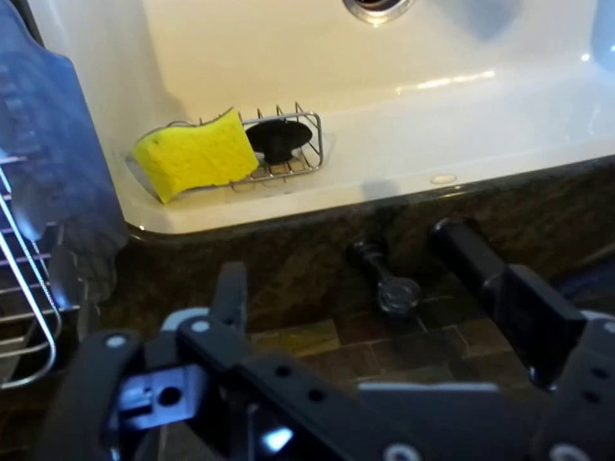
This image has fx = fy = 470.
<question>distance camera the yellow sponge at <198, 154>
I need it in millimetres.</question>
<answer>approx. 494 millimeters</answer>
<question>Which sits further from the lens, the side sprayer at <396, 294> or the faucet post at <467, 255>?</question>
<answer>the faucet post</answer>
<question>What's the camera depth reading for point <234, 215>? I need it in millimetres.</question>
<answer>approx. 499 millimeters</answer>
